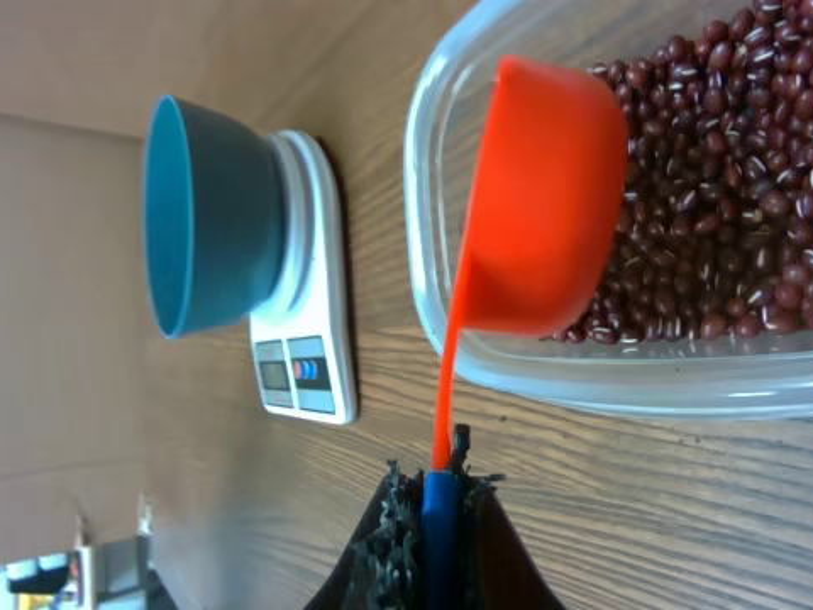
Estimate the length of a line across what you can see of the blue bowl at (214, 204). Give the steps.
Real size ≈ 13.9 cm
Edge pixels: (211, 111), (217, 326)
Size in the image = √((217 - 211)² + (326 - 111)²) = 215 px
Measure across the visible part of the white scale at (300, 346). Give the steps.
Real size ≈ 21.2 cm
Edge pixels: (284, 131), (307, 419)
Size in the image = √((307 - 284)² + (419 - 131)²) = 289 px
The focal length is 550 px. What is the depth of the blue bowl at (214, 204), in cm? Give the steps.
Distance from the camera = focal length × real size / size in the image = 550 × 13.9 / 215 = 35.6 cm
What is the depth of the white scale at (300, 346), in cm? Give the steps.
Distance from the camera = focal length × real size / size in the image = 550 × 21.2 / 289 = 40.3 cm
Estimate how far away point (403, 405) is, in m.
0.34
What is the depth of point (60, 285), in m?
0.99
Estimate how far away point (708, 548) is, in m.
0.19
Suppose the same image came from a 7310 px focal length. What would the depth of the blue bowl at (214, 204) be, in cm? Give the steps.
Distance from the camera = focal length × real size / size in the image = 7310 × 13.9 / 215 = 472.6 cm
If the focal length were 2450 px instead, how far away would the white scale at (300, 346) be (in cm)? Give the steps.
Distance from the camera = focal length × real size / size in the image = 2450 × 21.2 / 289 = 179.7 cm
